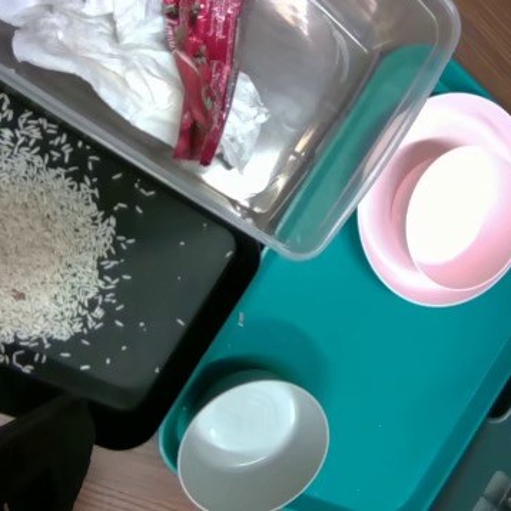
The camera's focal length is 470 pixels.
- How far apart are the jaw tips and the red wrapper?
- approx. 26.9 cm
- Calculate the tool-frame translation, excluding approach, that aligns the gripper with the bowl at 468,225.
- 14.2 cm right, then 9.5 cm down
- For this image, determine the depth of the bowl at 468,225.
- approx. 43.7 cm
